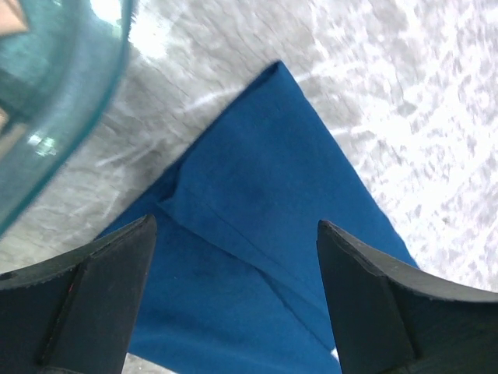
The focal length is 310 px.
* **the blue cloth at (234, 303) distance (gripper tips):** 0.121 m
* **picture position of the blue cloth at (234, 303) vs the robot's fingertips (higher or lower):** lower
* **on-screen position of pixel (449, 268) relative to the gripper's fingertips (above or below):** below
